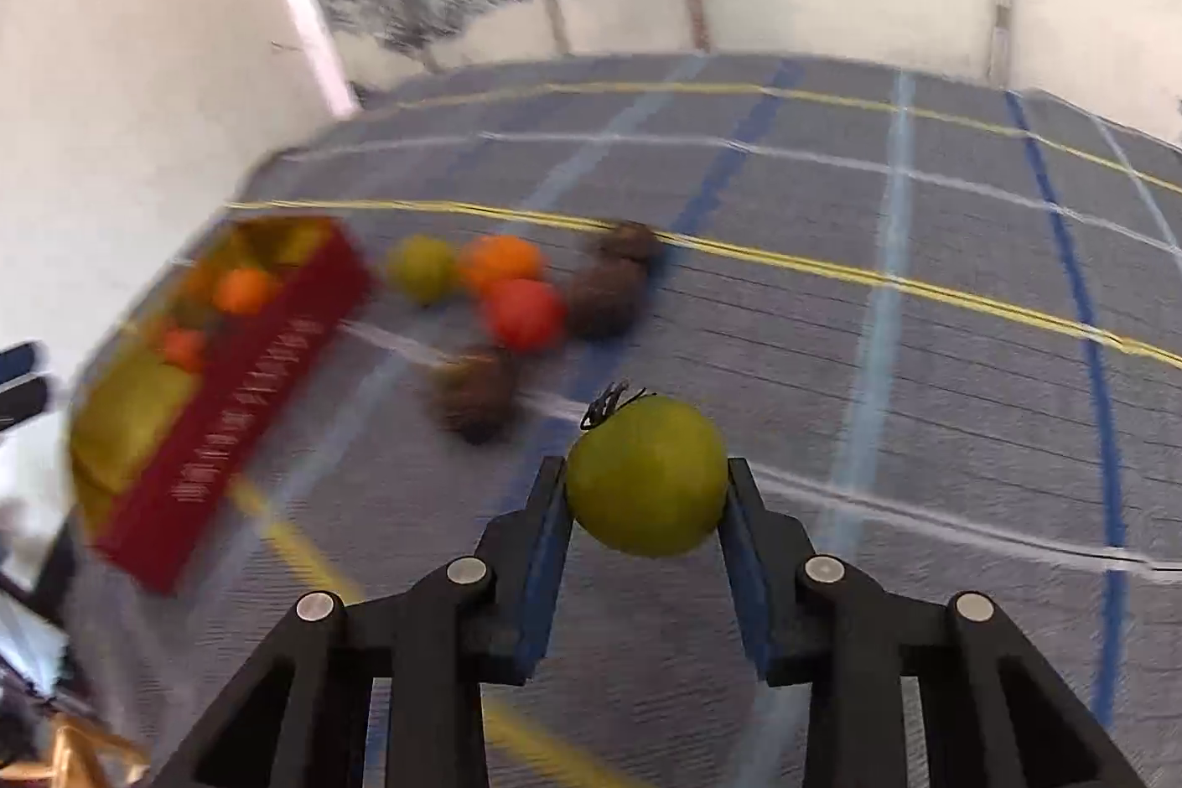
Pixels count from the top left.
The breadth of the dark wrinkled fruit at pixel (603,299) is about 32 mm.
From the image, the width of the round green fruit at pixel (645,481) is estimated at 34 mm.
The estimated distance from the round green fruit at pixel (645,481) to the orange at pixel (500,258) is 159 mm.
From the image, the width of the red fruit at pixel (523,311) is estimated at 33 mm.
